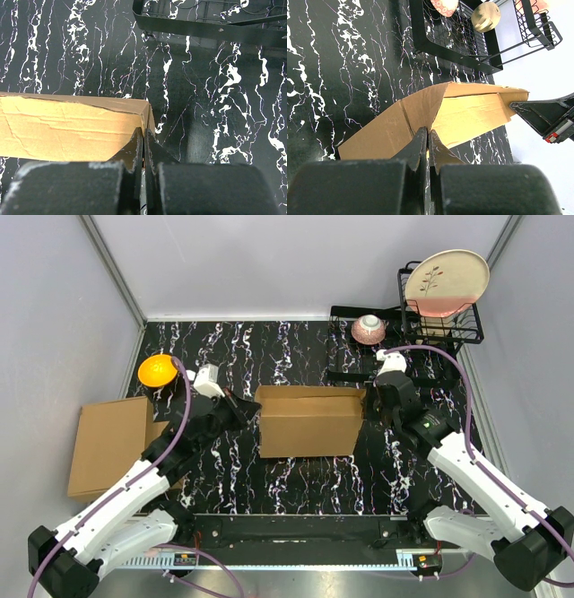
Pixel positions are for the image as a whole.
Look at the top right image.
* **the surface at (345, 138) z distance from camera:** 12.2 inches.
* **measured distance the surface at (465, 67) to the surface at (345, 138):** 18.4 inches.
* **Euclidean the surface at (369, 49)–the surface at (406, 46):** 4.3 inches.
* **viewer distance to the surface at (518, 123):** 30.0 inches.
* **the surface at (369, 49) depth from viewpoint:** 15.0 inches.
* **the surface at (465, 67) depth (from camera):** 24.7 inches.
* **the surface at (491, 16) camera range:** 25.0 inches.
